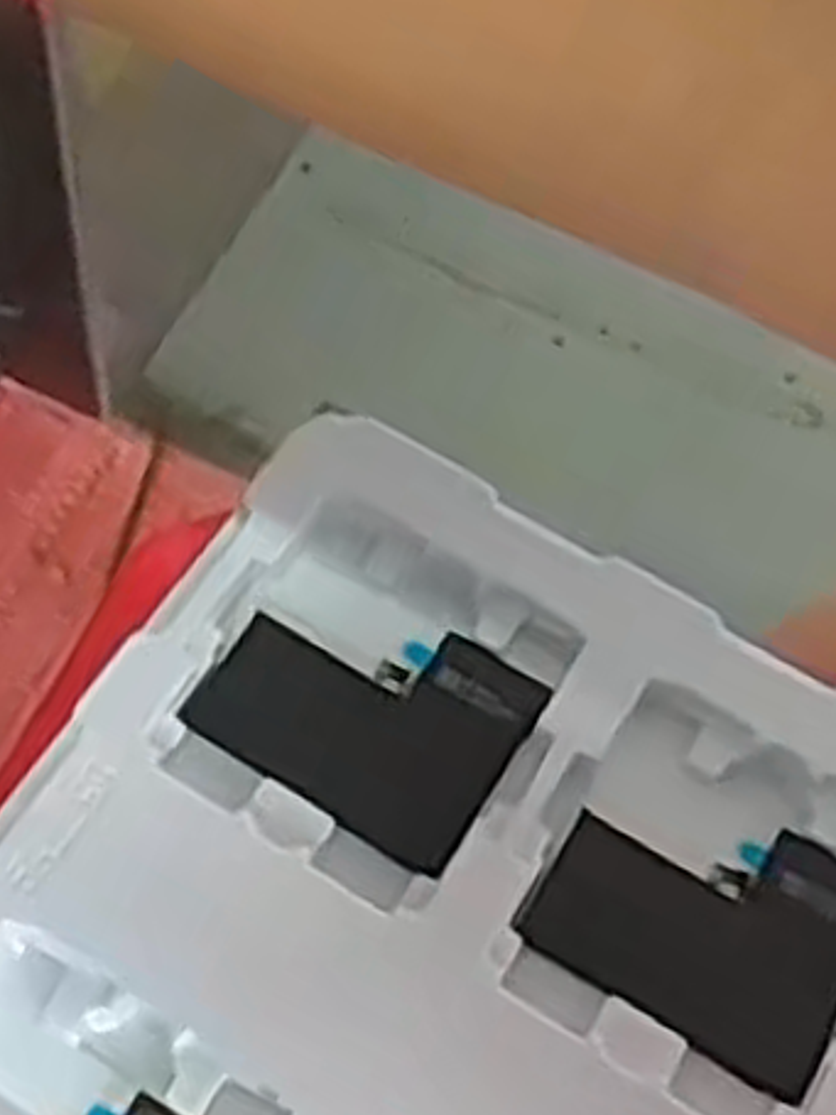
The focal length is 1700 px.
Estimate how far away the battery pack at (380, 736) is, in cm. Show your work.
Edge pixels: (243, 628), (494, 791)
True span ≈ 7.8 cm
Apparent span = sqrt((494 - 243)^2 + (791 - 628)^2) = 299 px
Depth = focal length * true span / apparent span = 1700 * 7.8 / 299 = 44.3 cm
